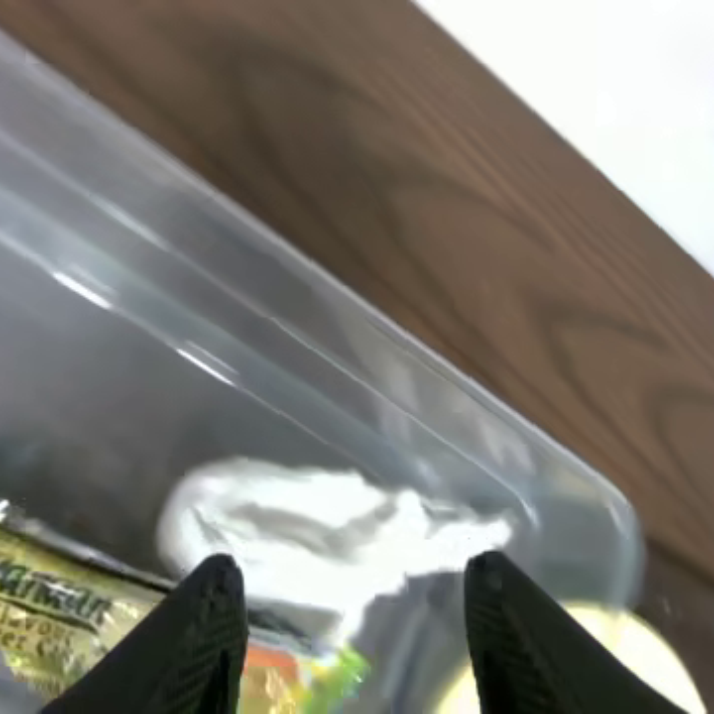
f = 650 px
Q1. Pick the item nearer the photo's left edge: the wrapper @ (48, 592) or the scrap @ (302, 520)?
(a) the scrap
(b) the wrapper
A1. b

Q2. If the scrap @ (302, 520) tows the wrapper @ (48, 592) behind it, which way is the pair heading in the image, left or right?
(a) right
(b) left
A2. a

